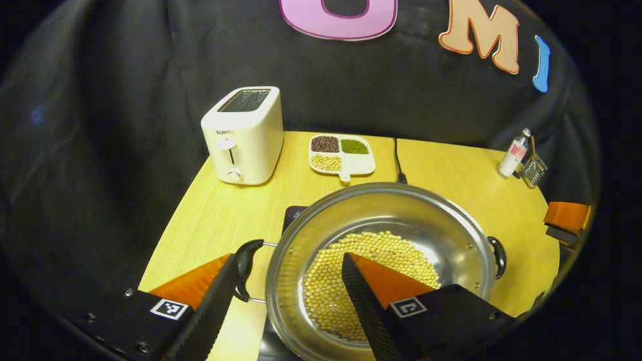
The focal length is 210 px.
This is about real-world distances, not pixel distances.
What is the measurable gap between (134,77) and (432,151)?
83.5 cm

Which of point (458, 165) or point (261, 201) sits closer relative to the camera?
point (261, 201)

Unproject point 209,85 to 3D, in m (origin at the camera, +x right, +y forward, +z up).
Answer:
(-0.296, 0.448, 0.294)

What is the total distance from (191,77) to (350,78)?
427mm

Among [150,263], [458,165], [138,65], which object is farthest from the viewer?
[458,165]

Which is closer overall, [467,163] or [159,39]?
[159,39]

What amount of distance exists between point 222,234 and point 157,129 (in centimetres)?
39.9

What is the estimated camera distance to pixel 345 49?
391 millimetres

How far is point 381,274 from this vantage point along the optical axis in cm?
11.3

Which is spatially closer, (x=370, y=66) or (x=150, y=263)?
(x=150, y=263)

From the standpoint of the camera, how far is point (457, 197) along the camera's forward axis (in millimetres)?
404

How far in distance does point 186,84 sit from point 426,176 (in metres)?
0.68

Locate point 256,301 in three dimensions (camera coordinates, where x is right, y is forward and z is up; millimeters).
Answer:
(-79, 227, -189)

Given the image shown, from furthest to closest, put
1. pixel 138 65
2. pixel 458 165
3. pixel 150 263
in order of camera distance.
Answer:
1. pixel 458 165
2. pixel 138 65
3. pixel 150 263

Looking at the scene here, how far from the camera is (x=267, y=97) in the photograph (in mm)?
401

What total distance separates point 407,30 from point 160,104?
0.67m

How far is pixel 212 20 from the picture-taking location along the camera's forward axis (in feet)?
1.03

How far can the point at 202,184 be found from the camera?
38.7 cm

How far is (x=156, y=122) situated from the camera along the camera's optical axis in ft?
1.34

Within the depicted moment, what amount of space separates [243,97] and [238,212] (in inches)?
10.98

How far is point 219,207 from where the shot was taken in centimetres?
34.8

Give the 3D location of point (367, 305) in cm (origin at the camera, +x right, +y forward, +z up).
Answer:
(2.7, 8.9, -7.4)

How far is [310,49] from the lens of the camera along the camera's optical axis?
39.7cm
